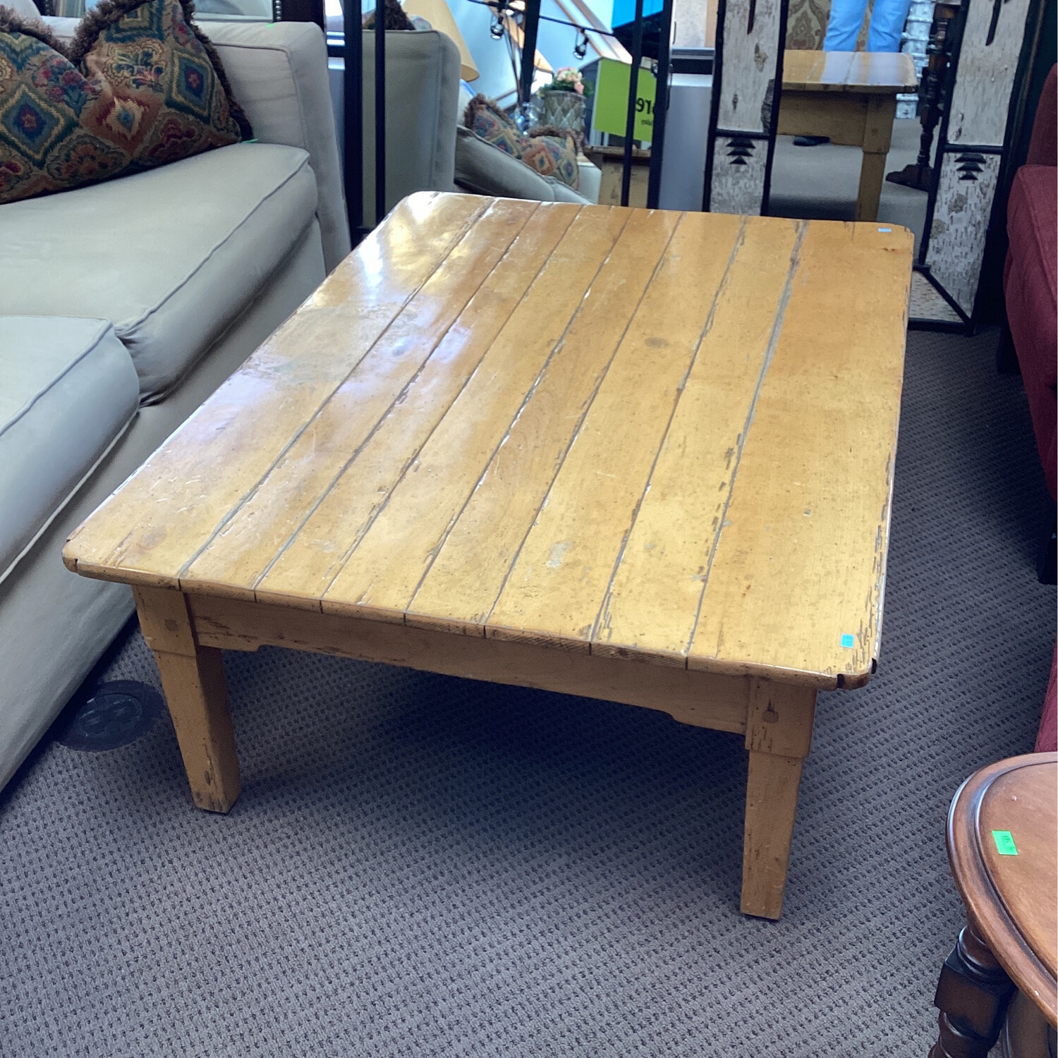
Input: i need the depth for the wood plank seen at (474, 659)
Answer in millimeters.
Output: Roughly 2169 millimeters from the viewpoint.
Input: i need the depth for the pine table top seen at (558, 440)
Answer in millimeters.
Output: Roughly 2308 millimeters from the viewpoint.
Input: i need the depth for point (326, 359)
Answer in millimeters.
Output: Roughly 2443 millimeters from the viewpoint.
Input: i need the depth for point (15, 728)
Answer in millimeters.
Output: Roughly 2347 millimeters from the viewpoint.
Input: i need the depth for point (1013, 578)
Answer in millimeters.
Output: Roughly 2677 millimeters from the viewpoint.
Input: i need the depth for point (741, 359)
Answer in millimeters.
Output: Roughly 2444 millimeters from the viewpoint.
